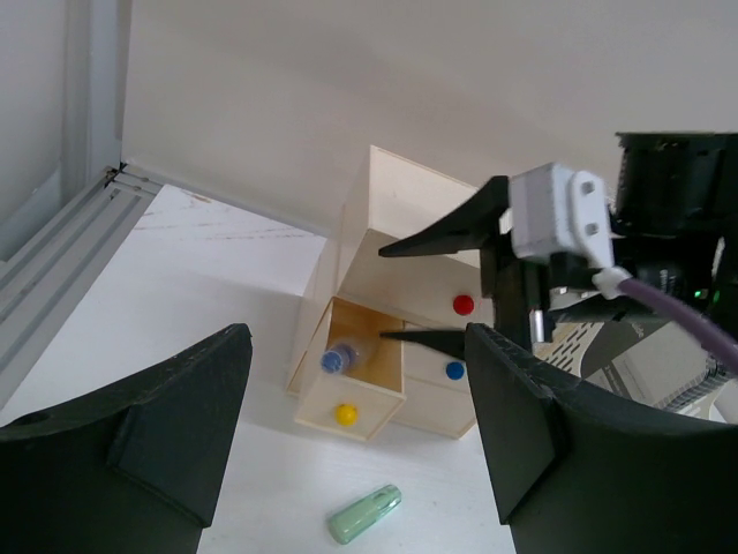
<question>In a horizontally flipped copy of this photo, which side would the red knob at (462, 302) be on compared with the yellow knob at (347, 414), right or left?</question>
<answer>Left</answer>
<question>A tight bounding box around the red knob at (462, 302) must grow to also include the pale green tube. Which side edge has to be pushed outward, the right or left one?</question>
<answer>Left</answer>
